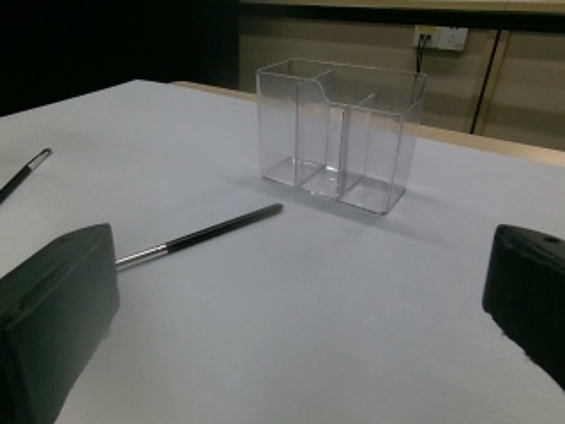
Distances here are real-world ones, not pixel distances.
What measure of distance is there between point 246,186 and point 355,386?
0.700 ft

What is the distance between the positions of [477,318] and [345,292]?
76mm

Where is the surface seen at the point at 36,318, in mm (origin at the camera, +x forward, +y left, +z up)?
(59, 39, -17)

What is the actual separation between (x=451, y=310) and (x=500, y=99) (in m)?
1.371

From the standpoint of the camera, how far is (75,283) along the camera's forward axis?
0.070 meters

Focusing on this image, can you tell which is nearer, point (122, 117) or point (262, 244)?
point (262, 244)

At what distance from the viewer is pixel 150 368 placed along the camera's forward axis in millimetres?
195

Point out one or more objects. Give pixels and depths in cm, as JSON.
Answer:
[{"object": "organizer", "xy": [343, 133], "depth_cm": 29.7}]

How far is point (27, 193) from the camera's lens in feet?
1.139

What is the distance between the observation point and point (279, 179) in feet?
1.176

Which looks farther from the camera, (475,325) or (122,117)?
(122,117)

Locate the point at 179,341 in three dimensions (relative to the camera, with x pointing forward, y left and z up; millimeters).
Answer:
(209, 57, -72)

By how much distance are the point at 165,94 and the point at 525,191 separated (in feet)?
1.700

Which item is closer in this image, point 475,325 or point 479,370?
point 479,370

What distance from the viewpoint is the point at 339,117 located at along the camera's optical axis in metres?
0.293

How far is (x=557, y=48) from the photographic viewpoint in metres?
1.204

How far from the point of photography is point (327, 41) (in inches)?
61.29

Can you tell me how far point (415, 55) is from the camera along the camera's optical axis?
1.416 metres
